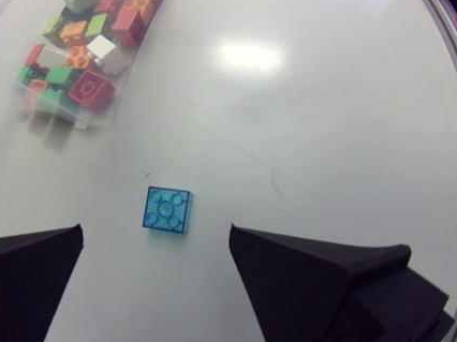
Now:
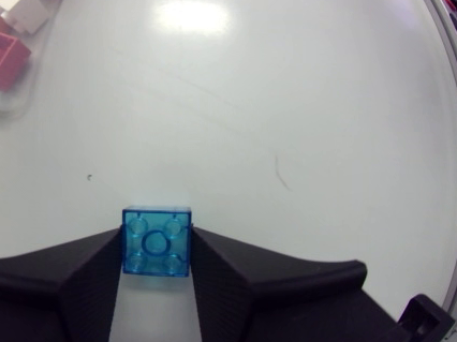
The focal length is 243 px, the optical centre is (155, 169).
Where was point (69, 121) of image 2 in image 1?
[138, 139]
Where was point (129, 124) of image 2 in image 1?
[177, 144]
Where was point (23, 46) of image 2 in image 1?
[110, 85]
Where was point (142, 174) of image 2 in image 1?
[182, 176]
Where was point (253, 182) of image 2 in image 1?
[256, 189]
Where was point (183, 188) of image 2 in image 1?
[208, 188]
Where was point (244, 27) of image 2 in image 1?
[260, 80]
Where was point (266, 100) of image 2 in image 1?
[270, 133]
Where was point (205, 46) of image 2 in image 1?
[231, 95]
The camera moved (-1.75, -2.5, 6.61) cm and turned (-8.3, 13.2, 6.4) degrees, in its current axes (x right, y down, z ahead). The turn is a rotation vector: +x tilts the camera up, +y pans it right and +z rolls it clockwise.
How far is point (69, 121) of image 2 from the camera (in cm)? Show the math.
Same point in image 1: (138, 139)
Lens distortion: too large to triangulate
Depth ≈ 13.4 cm
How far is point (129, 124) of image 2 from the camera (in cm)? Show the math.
Same point in image 1: (177, 144)
Lens distortion: small
With the camera's turn undone = (177, 144) rotated by (8.3, -13.2, -6.4) degrees = (116, 108)
Parallax in y = 108 - 124 = -16 px
Pixels from centre = 108 - 169 = -61 px
Depth = (focal length * move down - pixels from centre * move ahead) / parallax = (243 * (-2.5) - (-61) * 6.61) / (-16) = (-607.5 - (-403.21)) / (-16) = -204.29 / (-16) = 12.8 cm
